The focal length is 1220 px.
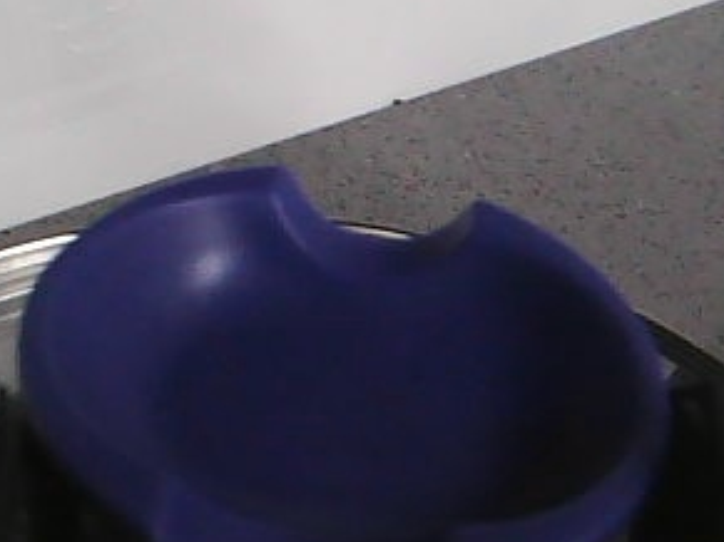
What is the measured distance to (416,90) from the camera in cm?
52.4

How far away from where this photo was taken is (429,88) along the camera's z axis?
53.0 centimetres

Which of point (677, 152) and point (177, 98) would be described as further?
point (677, 152)

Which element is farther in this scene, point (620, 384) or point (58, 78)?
point (58, 78)

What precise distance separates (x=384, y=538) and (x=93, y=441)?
0.028 meters

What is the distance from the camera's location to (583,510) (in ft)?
0.345

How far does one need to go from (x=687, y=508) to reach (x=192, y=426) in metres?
0.045

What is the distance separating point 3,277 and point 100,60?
0.231 m

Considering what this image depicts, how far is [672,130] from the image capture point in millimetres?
530

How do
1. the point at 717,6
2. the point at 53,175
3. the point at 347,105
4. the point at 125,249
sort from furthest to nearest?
the point at 717,6 → the point at 347,105 → the point at 53,175 → the point at 125,249

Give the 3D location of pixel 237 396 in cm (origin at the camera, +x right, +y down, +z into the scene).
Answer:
(-1.2, 1.2, 12.2)

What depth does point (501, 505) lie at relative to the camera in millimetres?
114

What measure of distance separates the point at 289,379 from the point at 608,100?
0.439m

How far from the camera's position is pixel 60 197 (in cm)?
43.8

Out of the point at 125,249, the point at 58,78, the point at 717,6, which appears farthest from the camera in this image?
the point at 717,6

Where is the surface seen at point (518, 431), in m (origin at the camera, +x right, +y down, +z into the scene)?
(0.015, 0.015, 0.120)

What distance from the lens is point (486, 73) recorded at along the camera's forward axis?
54.6cm

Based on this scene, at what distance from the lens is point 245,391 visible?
0.402 ft

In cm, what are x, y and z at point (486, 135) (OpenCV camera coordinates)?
(5.2, -5.7, 51.0)

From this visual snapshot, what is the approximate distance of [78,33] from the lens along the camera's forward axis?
391 millimetres

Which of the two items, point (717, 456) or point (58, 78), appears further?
point (58, 78)

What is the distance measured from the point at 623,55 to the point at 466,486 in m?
0.476
